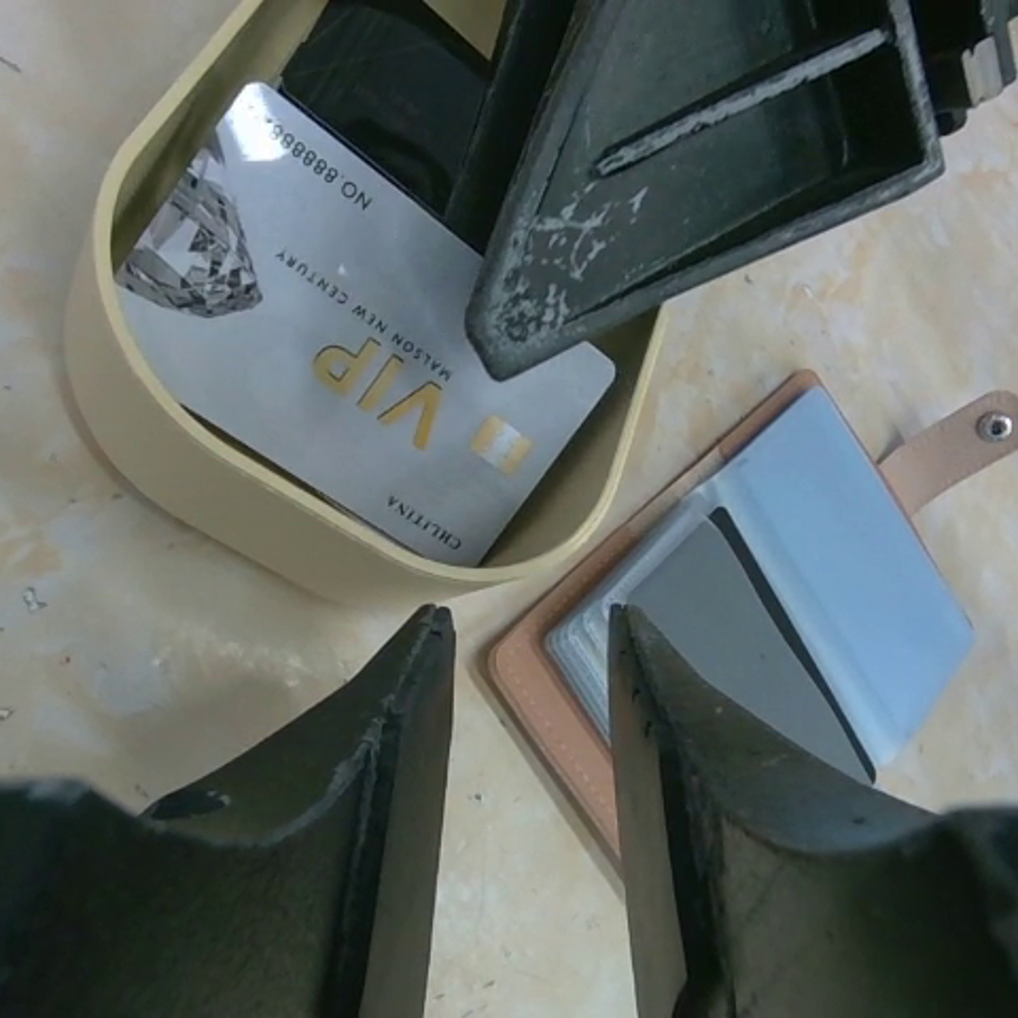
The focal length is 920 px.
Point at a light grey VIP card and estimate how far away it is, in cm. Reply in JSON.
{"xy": [297, 281], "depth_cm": 17.9}
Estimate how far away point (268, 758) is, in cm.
8.6
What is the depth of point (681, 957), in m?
0.075
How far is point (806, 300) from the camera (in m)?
0.307
